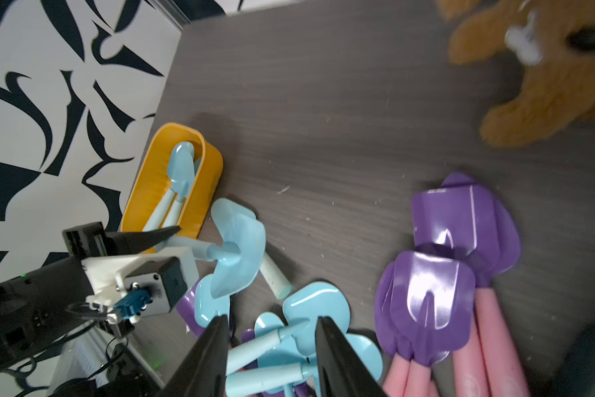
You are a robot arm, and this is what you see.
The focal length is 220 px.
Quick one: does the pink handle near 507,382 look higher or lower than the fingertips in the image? lower
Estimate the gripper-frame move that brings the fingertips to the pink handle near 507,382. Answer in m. 0.201 m to the right, 0.132 m down, 0.047 m forward
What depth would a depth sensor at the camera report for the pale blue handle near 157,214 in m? 0.464 m
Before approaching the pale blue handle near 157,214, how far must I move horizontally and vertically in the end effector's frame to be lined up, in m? 0.247 m to the left, 0.147 m down
